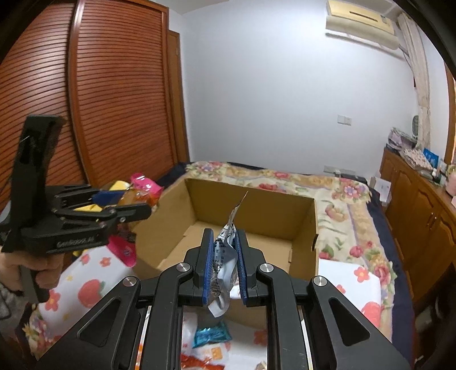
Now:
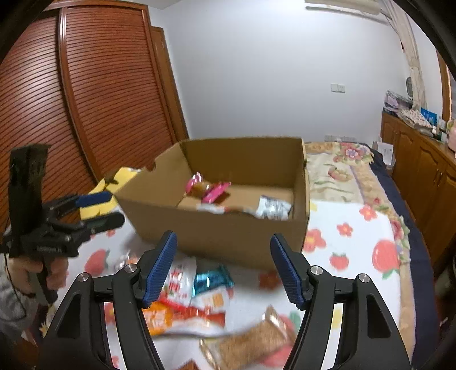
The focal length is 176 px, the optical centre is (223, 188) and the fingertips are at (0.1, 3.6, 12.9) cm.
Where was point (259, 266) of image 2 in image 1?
[255, 325]
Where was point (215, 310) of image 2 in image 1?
[213, 361]
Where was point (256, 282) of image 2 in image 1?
[251, 338]
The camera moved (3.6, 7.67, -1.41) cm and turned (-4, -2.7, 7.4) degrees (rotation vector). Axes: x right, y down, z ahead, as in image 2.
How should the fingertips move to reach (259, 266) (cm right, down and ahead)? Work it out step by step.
Match in image 1: (255, 325)
Lens distortion: too large to triangulate
Depth by eye ≈ 23.0 cm
Right of the camera ≈ 5.2 cm
Down from the camera ≈ 11.2 cm
From the fingertips = (right, down, depth) - fingertips = (5.2, 11.2, 23.0) - (0.1, 3.6, 12.9) = (5.1, 7.6, 10.1) cm
Between the fingers? no
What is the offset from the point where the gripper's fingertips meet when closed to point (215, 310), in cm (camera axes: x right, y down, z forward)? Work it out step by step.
Match in image 1: (213, 361)
Lens distortion: too large to triangulate
Depth by eye ≈ 18.5 cm
Right of the camera ≈ -1.1 cm
Down from the camera ≈ 15.6 cm
From the fingertips = (right, down, depth) - fingertips = (-1.1, 15.6, 18.5) - (0.1, 3.6, 12.9) = (-1.2, 12.0, 5.6) cm
Between the fingers? no
